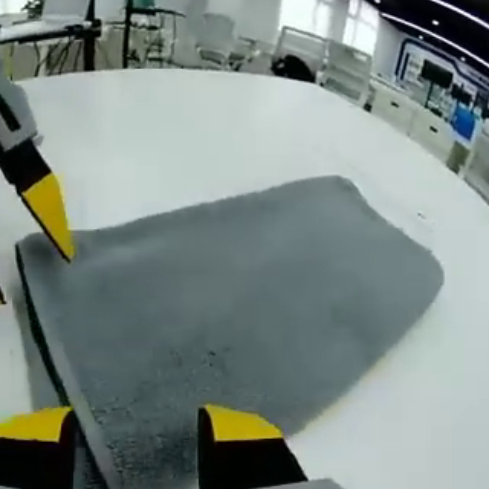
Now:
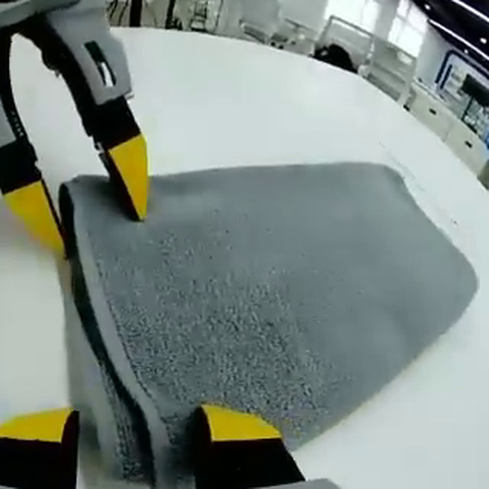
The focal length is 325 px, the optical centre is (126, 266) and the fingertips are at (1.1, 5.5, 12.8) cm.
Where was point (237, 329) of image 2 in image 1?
[183, 359]
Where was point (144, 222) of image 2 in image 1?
[79, 265]
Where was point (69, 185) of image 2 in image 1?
[20, 245]
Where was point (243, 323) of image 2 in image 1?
[190, 353]
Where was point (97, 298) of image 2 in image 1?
[53, 344]
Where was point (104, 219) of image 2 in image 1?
[52, 272]
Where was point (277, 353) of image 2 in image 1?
[222, 378]
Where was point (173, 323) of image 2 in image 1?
[120, 359]
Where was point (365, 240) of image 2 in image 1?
[314, 259]
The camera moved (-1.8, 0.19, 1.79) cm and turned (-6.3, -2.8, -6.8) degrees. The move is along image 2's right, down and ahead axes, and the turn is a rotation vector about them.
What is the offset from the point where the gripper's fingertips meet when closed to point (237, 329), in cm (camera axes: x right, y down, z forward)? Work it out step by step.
In image 1: (183, 359)
Lens distortion: too large to triangulate
Estimated depth ≈ 14.4 cm
Right of the camera ≈ 5.2 cm
Down from the camera ≈ 2.9 cm
Offset = (right, down, depth) - fingertips = (5.2, 2.9, 14.4) - (1.1, 5.5, 12.8) = (4.1, -2.6, 1.6) cm
Would closing now pinch that exact spot? no
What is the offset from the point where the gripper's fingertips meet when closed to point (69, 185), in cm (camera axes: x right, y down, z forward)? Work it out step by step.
In image 1: (20, 245)
Lens distortion: too large to triangulate
Estimated depth ≈ 18.7 cm
Right of the camera ≈ -3.4 cm
Down from the camera ≈ -4.8 cm
Offset = (right, down, depth) - fingertips = (-3.4, -4.8, 18.7) - (1.1, 5.5, 12.8) = (-4.5, -10.3, 5.9) cm
Would closing now pinch that exact spot? no
